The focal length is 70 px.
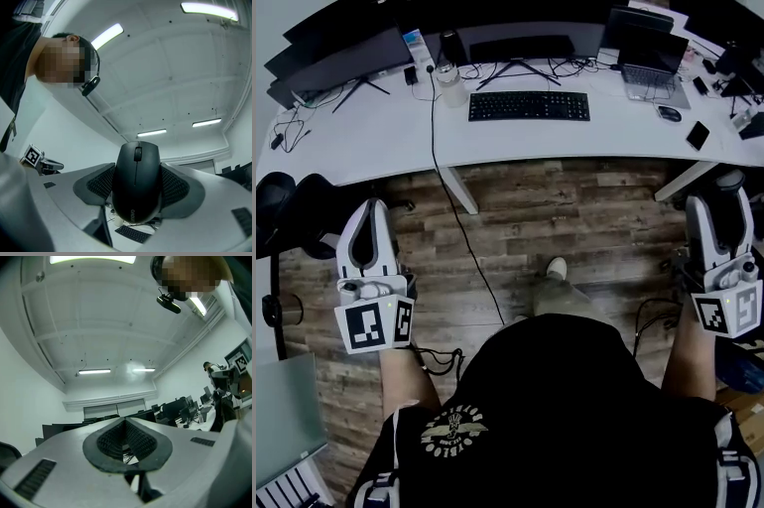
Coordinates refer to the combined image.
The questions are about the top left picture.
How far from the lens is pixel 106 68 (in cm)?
188.0

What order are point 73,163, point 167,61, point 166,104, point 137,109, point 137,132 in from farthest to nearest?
point 137,132
point 137,109
point 166,104
point 73,163
point 167,61

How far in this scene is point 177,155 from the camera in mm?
2882

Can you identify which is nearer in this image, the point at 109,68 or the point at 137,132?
the point at 109,68

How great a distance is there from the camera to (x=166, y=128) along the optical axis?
10.521 feet

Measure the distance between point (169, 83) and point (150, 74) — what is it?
24.26 inches

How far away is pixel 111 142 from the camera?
3.350 metres

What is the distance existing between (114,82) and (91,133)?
191.4 centimetres

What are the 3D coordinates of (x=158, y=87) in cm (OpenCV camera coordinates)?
(94.0, -117.6, 195.4)

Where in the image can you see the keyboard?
(132, 235)

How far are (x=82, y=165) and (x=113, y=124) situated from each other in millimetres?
2336

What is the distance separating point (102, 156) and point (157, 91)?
2917 mm

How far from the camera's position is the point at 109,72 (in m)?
1.976

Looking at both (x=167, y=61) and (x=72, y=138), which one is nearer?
(x=167, y=61)

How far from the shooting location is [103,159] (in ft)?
8.780

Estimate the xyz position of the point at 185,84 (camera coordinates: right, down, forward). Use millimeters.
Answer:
(1607, -1199, 1511)

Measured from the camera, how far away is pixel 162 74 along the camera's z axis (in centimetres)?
164.6

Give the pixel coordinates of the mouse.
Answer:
(136, 182)

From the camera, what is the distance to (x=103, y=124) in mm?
3280
